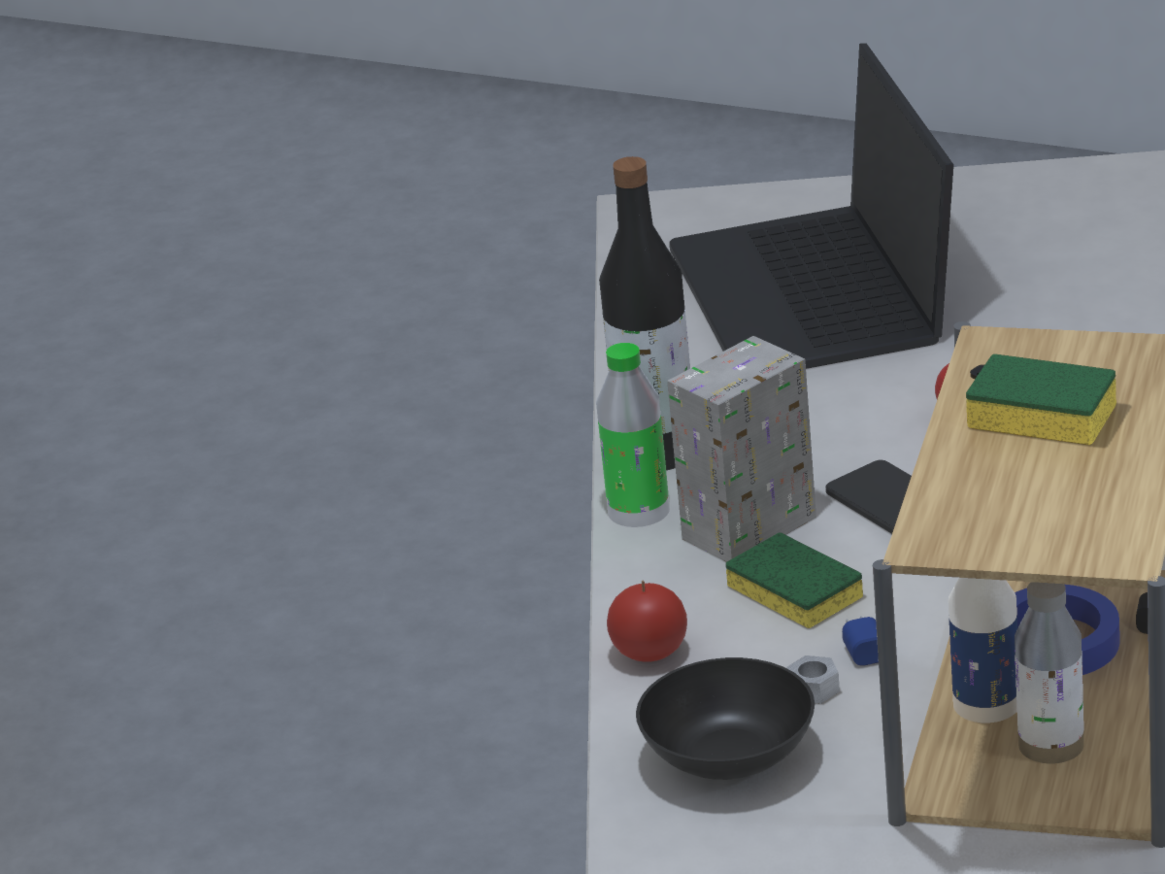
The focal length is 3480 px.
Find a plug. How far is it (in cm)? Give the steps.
Pixel: (861, 640)
Edge pixels: (858, 619), (861, 665)
Apparent span = √((861 - 858)² + (665 - 619)²) = 46 px
Real span ≈ 4.0 cm
Distance from the camera = focal length × real span / apparent span = 3480 × 4.0 / 46 = 302.6 cm
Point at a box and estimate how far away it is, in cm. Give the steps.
Pixel: (742, 448)
Edge pixels: (733, 346), (752, 546)
Apparent span = √((752 - 733)² + (546 - 346)²) = 201 px
Real span ≈ 17.9 cm
Distance from the camera = focal length × real span / apparent span = 3480 × 17.9 / 201 = 309.9 cm
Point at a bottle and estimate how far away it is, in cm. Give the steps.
Pixel: (631, 442)
Edge pixels: (621, 342), (640, 526)
Apparent span = √((640 - 621)² + (526 - 342)²) = 185 px
Real span ≈ 17.5 cm
Distance from the camera = focal length × real span / apparent span = 3480 × 17.5 / 185 = 329.2 cm
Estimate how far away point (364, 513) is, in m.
5.067
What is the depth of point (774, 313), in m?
3.466
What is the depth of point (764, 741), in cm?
285.5
